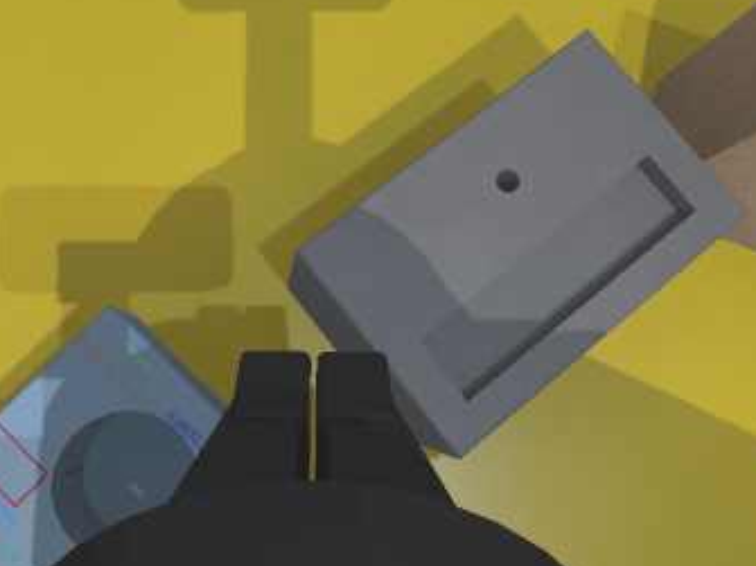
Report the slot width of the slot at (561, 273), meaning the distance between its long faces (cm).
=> around 1.4cm
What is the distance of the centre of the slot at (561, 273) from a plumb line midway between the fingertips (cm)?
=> around 5.3cm
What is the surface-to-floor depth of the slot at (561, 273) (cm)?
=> around 0.6cm
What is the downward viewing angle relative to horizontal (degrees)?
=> around 79 deg
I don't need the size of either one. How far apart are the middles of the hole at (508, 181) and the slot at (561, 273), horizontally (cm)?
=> around 2.0cm
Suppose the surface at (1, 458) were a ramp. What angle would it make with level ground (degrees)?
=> around 0 deg
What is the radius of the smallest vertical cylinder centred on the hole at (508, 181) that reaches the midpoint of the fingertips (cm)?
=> around 5.6cm
